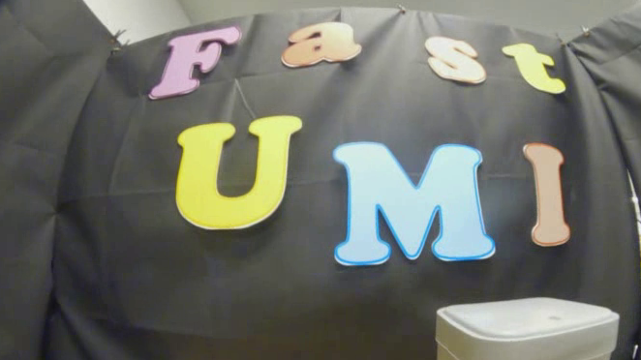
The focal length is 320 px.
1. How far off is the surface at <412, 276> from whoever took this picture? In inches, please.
Approx. 27.4 inches
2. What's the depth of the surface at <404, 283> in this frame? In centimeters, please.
Approx. 69.1 centimeters
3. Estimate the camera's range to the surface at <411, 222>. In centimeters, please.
Approx. 73.6 centimeters
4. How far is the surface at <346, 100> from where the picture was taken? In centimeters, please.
Approx. 89.9 centimeters
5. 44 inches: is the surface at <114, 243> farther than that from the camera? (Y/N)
N
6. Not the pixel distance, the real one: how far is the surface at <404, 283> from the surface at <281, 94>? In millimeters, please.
Approx. 711 millimeters
